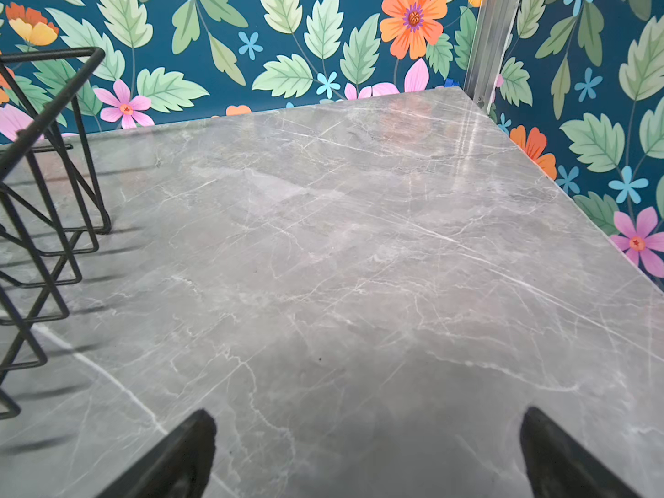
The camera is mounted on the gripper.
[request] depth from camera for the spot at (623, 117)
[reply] 25.1 cm.
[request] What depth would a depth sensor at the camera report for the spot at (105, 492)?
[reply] 7.1 cm.
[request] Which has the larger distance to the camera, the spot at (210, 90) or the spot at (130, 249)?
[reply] The spot at (210, 90).
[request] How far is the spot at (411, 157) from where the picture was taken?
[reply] 31.2 cm.
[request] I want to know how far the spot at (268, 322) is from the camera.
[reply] 20.8 cm.
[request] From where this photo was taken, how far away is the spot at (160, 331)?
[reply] 21.2 cm.
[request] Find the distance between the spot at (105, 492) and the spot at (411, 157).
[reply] 30.7 cm.
